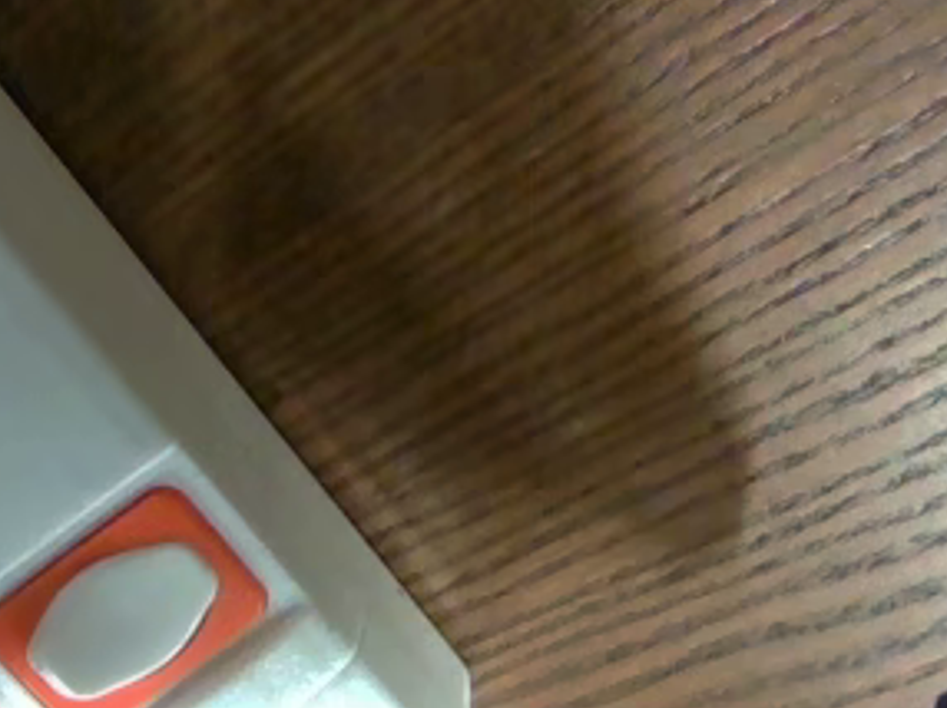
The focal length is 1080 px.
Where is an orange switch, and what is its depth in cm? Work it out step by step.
Location: (147, 597)
Edges: (27, 688), (223, 541)
Apparent span = √((223 − 27)² + (688 − 541)²) = 245 px
Physical span ≈ 2.2 cm
Distance from the camera = focal length × physical span ÷ apparent span = 1080 × 2.2 ÷ 245 = 9.7 cm
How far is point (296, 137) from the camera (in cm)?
9.8
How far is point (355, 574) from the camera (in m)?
0.109
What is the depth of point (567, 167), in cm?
9.9
